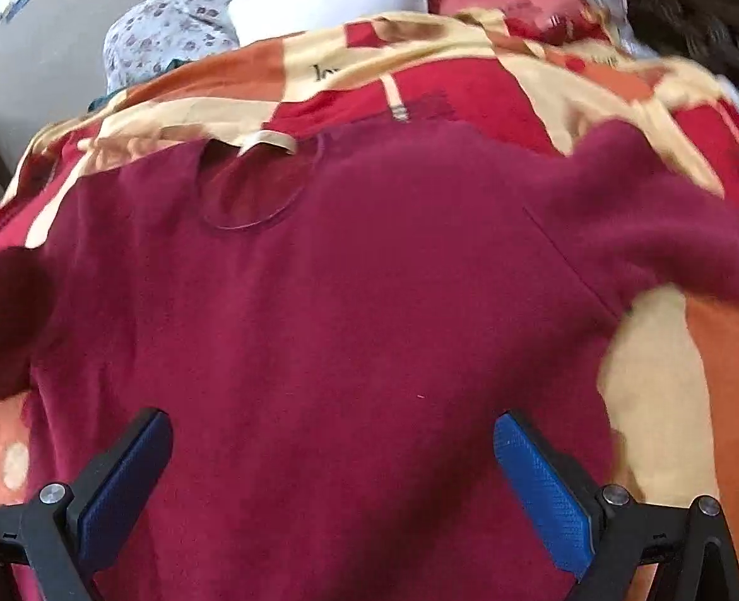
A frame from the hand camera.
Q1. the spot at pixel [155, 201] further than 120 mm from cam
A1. yes

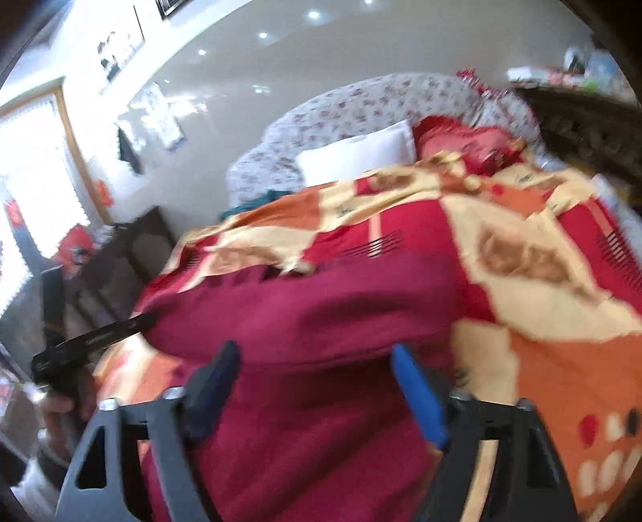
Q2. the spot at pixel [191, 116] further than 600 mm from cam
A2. yes

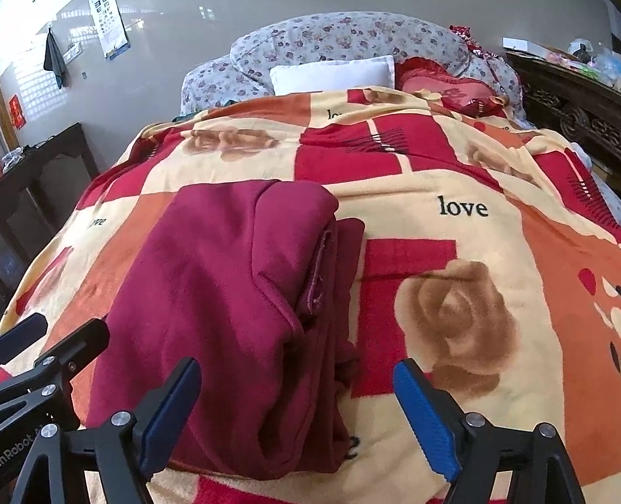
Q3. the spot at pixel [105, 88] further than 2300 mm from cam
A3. no

